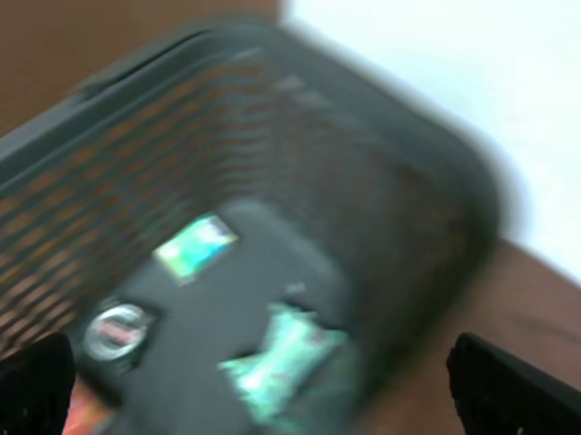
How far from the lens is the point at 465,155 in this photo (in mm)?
282

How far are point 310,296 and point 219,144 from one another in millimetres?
210

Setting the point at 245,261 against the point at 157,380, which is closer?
the point at 157,380

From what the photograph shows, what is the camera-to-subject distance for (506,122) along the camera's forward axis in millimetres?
461

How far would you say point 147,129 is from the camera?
342mm

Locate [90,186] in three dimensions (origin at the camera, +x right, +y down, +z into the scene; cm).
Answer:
(-17.7, -2.7, 33.3)

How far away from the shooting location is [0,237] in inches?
11.43

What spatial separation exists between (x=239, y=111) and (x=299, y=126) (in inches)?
2.68

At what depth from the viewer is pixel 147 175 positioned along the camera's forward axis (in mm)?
378

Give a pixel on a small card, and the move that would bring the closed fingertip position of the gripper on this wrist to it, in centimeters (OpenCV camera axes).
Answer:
(195, 247), offset (-10.7, 0.2, 37.6)

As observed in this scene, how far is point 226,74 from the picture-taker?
36.1 cm

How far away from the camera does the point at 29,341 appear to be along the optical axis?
0.389 meters

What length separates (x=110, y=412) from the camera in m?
0.390

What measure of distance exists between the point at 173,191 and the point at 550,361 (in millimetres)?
487

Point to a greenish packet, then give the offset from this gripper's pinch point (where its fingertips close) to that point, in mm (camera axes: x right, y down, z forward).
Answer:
(285,355), offset (2, 114, 324)

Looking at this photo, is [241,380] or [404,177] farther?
[241,380]

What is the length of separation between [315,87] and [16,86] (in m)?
0.348

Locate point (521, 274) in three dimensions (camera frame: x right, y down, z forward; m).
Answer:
(0.306, 0.077, 0.546)
